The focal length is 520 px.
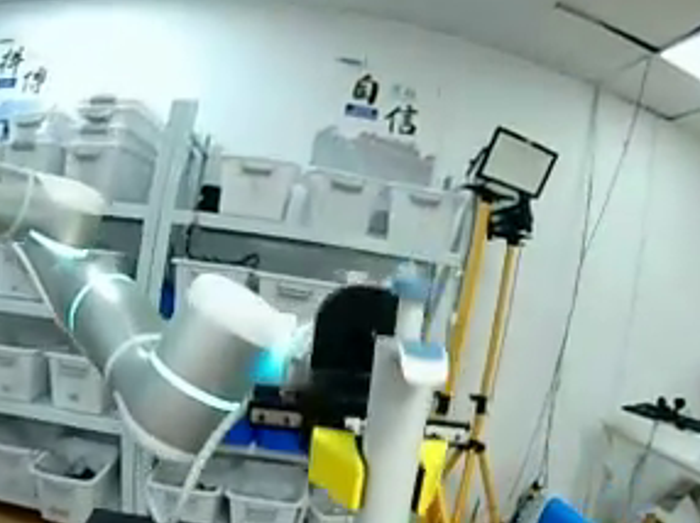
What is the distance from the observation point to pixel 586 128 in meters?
2.682

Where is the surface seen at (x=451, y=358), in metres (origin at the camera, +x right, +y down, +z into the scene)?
(0.373, 0.350, 1.847)

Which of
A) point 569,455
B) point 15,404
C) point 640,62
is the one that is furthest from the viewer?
point 569,455

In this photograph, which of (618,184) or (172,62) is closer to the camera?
(172,62)

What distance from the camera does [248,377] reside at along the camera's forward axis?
444 mm

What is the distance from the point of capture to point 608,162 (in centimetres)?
268.9

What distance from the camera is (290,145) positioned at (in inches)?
97.22

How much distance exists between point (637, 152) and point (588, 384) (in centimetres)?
144.1

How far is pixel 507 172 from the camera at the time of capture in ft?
5.853

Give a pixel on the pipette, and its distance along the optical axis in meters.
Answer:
[383,468], 0.193 meters

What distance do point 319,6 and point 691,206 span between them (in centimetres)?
250.2

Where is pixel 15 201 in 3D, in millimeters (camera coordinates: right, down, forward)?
(-438, -103, 579)

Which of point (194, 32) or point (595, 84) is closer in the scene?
point (194, 32)

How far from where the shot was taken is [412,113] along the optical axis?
100.45 inches

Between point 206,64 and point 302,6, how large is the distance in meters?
0.577

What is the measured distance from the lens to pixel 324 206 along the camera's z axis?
1.973 m

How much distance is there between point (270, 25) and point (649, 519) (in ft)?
10.128

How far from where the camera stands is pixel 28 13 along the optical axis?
2332mm
